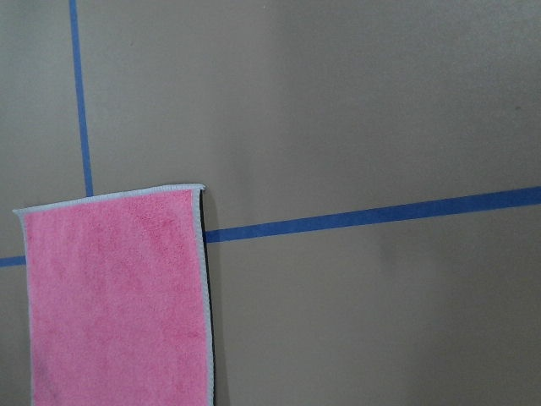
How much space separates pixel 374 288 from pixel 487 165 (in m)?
0.10

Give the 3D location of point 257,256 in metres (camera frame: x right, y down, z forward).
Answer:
(-0.010, 0.043, 0.303)

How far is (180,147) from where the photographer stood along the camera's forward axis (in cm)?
33.9

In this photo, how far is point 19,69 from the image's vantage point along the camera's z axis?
0.44m

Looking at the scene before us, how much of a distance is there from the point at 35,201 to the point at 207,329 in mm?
255

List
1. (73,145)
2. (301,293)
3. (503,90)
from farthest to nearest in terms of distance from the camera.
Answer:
1. (73,145)
2. (301,293)
3. (503,90)

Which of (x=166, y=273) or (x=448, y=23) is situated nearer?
(x=448, y=23)

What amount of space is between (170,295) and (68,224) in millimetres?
146

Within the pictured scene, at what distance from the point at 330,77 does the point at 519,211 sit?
15.0cm

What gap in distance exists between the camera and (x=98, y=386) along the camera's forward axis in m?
0.37

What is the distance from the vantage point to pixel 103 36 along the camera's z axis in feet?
1.26

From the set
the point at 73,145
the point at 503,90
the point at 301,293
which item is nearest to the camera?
the point at 503,90

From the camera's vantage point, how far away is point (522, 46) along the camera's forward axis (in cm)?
22.8

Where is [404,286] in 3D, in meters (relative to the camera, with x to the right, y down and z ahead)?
(0.088, 0.055, 0.255)

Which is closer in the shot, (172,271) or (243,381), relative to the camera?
(243,381)

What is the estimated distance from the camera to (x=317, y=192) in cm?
28.3

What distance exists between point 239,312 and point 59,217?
22.6 cm

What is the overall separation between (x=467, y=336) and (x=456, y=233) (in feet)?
0.21

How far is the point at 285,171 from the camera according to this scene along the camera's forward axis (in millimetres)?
294

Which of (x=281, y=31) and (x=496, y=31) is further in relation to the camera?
(x=281, y=31)

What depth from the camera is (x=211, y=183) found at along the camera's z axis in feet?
1.06

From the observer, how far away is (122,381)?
359 millimetres

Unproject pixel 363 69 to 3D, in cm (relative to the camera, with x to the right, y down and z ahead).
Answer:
(6.4, -9.1, 26.9)
